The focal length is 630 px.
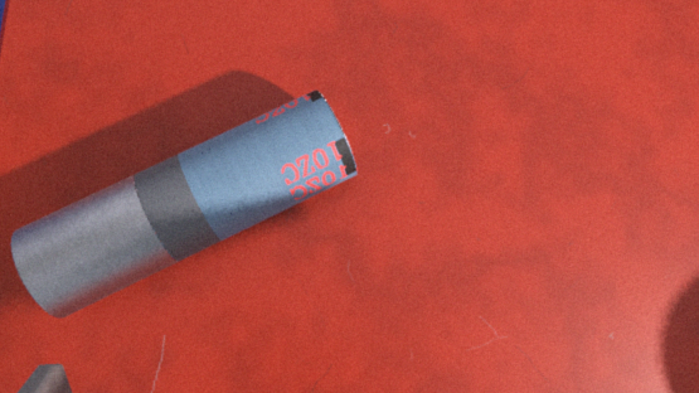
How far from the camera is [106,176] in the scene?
14.8cm

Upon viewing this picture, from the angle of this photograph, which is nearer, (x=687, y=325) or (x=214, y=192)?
(x=214, y=192)

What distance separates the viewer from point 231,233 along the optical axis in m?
0.136

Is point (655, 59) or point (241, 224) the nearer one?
point (241, 224)

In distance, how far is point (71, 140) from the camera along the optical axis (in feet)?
0.487

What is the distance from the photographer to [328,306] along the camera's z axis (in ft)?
0.486

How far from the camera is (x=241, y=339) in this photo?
146 mm

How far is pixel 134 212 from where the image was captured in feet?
0.417

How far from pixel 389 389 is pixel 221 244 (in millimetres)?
52

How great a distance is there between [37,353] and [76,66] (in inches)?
2.62

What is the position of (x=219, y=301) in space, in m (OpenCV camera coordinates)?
(-0.030, 0.024, 0.147)

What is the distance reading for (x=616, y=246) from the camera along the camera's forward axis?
15.4 cm

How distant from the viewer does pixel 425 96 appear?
6.08 inches

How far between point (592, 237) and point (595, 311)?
18 millimetres

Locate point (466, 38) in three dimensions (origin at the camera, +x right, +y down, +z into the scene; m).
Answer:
(0.029, -0.039, 0.157)

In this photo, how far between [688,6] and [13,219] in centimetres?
17.3

